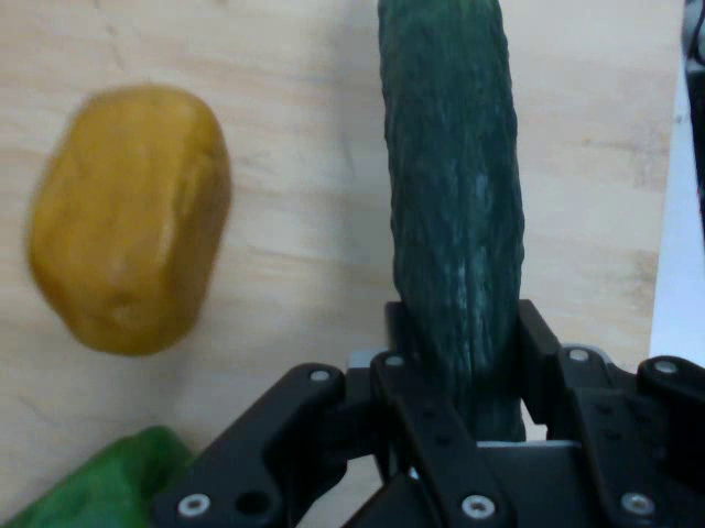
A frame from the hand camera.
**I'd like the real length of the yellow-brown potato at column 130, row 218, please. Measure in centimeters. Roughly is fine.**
8 cm

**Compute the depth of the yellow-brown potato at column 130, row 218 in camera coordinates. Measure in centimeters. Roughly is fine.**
20 cm

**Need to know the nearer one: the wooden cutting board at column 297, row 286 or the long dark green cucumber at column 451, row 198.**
The long dark green cucumber

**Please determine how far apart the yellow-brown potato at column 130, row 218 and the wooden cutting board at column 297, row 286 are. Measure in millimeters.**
61 mm

